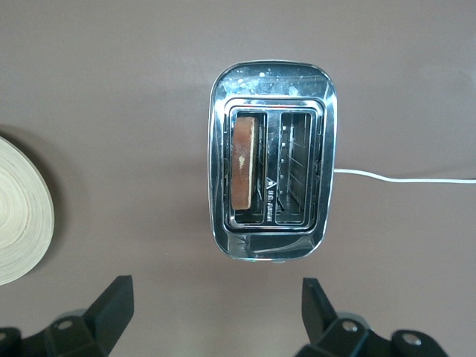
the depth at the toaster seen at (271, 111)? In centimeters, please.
33.8
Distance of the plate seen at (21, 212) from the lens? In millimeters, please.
532
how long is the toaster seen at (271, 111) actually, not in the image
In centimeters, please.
24.9
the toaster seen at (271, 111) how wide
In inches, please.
6.1
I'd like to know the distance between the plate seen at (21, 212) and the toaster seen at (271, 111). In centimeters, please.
50.5
